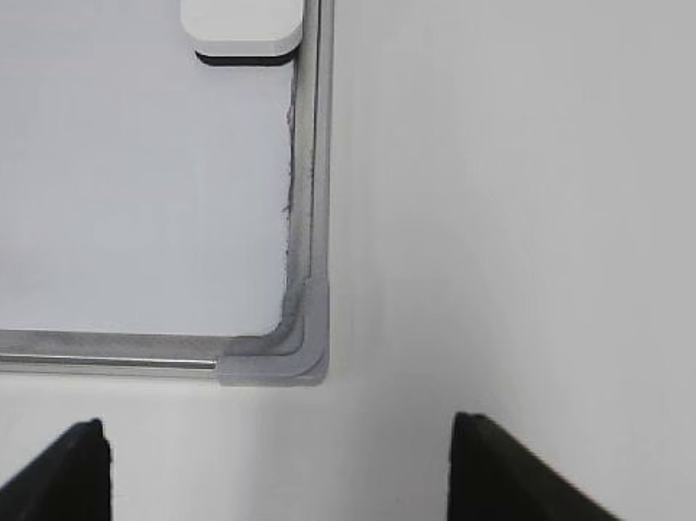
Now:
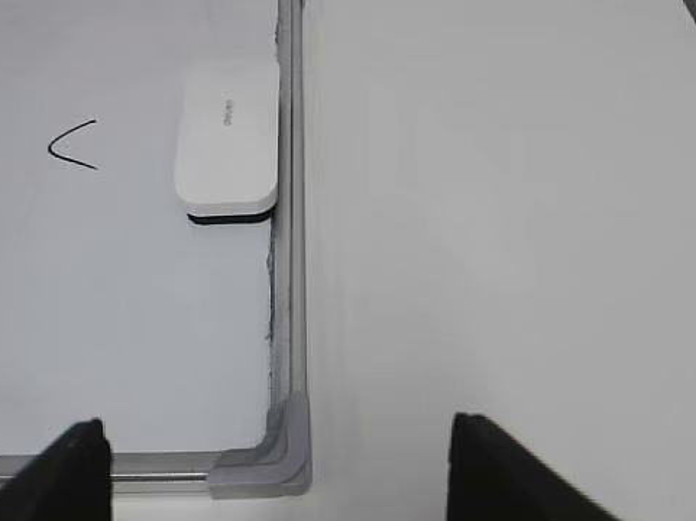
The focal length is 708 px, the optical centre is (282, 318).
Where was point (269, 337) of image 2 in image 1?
[287, 210]
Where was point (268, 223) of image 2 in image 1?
[290, 67]
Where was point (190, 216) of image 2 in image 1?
[198, 54]
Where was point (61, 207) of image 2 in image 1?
[48, 36]
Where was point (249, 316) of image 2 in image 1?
[265, 182]
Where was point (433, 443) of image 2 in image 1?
[462, 337]
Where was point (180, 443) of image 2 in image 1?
[186, 325]
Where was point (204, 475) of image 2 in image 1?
[213, 363]
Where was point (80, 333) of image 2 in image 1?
[74, 193]
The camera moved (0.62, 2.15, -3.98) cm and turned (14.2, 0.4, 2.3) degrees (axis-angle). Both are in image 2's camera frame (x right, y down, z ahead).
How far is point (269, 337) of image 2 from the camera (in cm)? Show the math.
Match in image 1: (287, 210)
Lens distortion: small
With the camera's turn undone = (287, 210) rotated by (-14.2, -0.4, -2.3) degrees = (281, 386)
Shift in y = 386 - 337 = 49 px
Pixels from centre = 386 - 318 = 68 px
Depth = (focal length * move down - pixels from centre * move ahead) / shift = (708 * 2.15 - 68 * (-3.98)) / 49 = (1522.2 - (-270.64)) / 49 = 1792.84 / 49 = 36.6 cm
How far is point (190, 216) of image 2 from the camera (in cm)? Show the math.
Match in image 1: (198, 54)
Lens distortion: small
With the camera's turn undone = (198, 54) rotated by (-14.2, -0.4, -2.3) degrees = (191, 244)
Shift in y = 244 - 216 = 28 px
Pixels from centre = 244 - 318 = -74 px
Depth = (focal length * move down - pixels from centre * move ahead) / shift = (708 * 2.15 - (-74) * (-3.98)) / 28 = (1522.2 - 294.52) / 28 = 1227.68 / 28 = 43.8 cm
